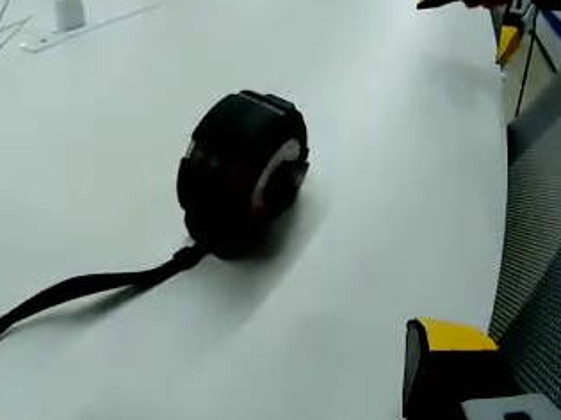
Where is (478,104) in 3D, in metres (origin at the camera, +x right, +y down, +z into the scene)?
(0.258, -0.121, 0.421)

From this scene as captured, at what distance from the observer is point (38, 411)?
0.449 feet

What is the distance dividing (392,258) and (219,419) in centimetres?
14.5

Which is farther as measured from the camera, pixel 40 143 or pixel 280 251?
pixel 40 143

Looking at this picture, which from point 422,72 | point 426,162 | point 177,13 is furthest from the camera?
point 177,13

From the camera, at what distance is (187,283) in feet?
0.682

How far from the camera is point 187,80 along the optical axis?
0.373 metres

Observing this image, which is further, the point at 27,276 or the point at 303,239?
the point at 303,239

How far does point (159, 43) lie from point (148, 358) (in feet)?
1.334

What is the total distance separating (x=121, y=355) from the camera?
17.1cm

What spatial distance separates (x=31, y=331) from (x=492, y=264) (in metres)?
0.303

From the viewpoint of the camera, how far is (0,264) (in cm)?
18.8

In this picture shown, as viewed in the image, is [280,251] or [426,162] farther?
[426,162]

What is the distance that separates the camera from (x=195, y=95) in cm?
35.4

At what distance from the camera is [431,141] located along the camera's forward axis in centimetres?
34.7

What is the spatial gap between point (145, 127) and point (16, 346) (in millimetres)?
214

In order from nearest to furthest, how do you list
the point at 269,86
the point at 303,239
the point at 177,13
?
1. the point at 303,239
2. the point at 269,86
3. the point at 177,13

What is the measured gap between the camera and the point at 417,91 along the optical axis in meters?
0.420

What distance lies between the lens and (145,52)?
16.48 inches

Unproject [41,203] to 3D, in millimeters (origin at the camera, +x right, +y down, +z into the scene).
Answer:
(-167, 0, 229)

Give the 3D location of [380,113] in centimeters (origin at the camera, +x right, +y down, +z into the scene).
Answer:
(10.5, -9.5, 37.1)

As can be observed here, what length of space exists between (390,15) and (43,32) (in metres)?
0.635

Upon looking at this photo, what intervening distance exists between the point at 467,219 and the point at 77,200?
0.295 meters
